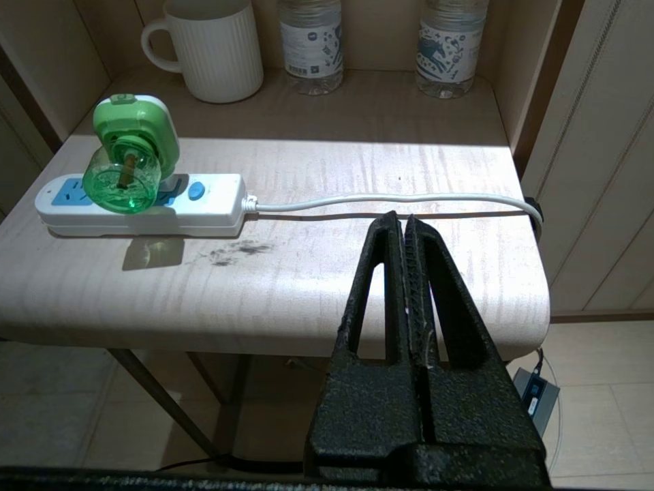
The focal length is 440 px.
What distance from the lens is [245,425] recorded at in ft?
3.50

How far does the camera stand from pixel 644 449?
96.1 cm

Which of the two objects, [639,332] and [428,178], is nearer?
[428,178]

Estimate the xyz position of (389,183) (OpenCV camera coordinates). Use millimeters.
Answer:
(62, -61, 427)

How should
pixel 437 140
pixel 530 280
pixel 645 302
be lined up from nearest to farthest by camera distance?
pixel 530 280 → pixel 437 140 → pixel 645 302

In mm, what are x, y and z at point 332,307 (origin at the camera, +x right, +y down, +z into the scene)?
(5, 47, 335)

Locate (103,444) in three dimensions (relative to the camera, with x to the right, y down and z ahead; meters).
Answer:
(-0.508, 0.455, 1.043)

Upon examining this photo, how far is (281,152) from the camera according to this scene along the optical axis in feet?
1.54

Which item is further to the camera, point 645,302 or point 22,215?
point 645,302

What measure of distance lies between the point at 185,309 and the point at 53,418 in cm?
98.7

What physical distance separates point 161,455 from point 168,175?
0.88 metres

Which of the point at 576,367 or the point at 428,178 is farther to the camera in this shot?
the point at 576,367

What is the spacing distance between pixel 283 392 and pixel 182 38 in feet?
2.83

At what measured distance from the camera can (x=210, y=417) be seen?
1.07 meters

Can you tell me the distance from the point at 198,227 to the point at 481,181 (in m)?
0.27

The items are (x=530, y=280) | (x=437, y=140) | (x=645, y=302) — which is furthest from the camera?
(x=645, y=302)

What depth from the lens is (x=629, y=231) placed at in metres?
0.74

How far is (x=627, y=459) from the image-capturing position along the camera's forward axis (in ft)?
3.12

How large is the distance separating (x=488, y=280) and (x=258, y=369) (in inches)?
36.27

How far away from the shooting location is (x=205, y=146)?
0.49m

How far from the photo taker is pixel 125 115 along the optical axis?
0.32 meters

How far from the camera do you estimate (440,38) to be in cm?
45.4

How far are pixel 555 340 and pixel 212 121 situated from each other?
3.575 feet
